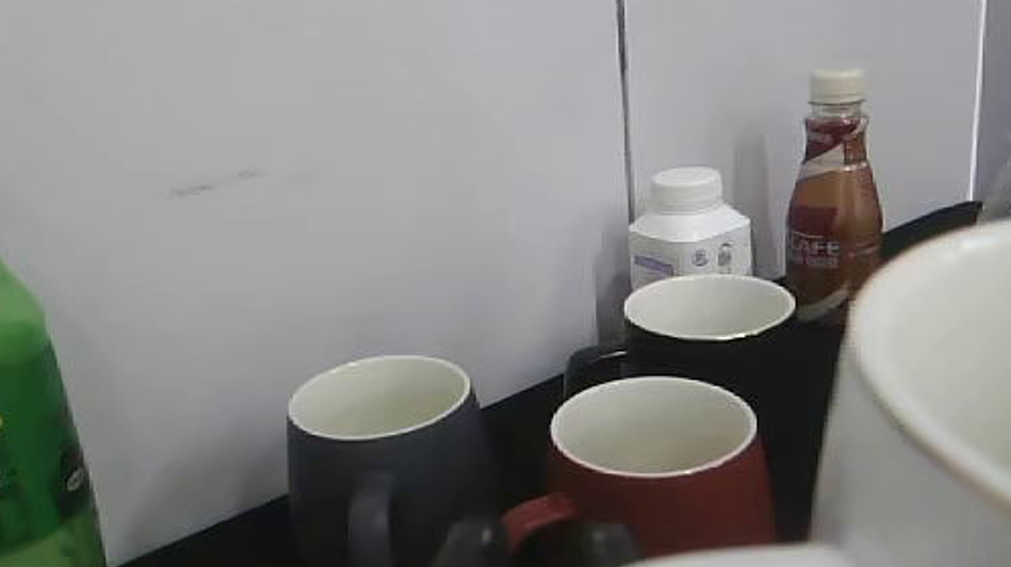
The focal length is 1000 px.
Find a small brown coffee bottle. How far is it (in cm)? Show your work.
Pixel: (833, 220)
Edge pixels: (829, 324), (842, 70)
Apparent size = √((842 − 829)² + (324 − 70)²) = 254 px
Physical size ≈ 15.8 cm
Depth = focal length × physical size ÷ apparent size = 1000 × 15.8 ÷ 254 = 62.2 cm
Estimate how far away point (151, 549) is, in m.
0.480
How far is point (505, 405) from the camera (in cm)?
59.6
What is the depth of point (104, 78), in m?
0.423
